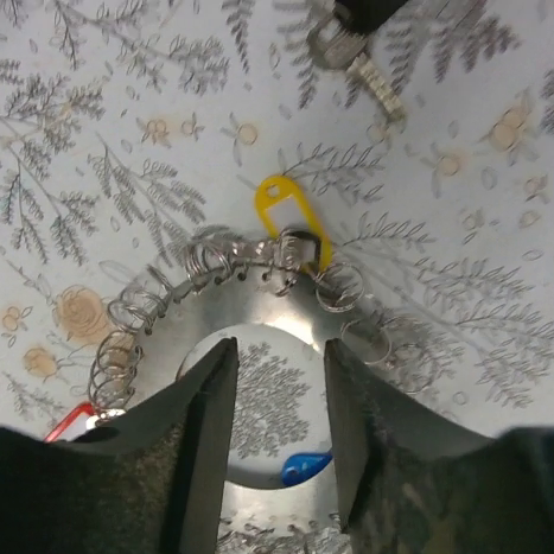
The yellow key at [281, 204] within 2 inches of the fingers' ends?
1) Yes
2) No
Answer: 2) No
What is the lateral distance, with direction, from the gripper tips to the plain silver key at [339, 52]?
1) right by 0.9 inches
2) left by 0.9 inches
Answer: 1) right by 0.9 inches
How far ahead of the fingertips is the plain silver key at [339, 52], measured along the gripper's pointing direction?
1) 4.6 inches
2) 3.0 inches
Answer: 1) 4.6 inches
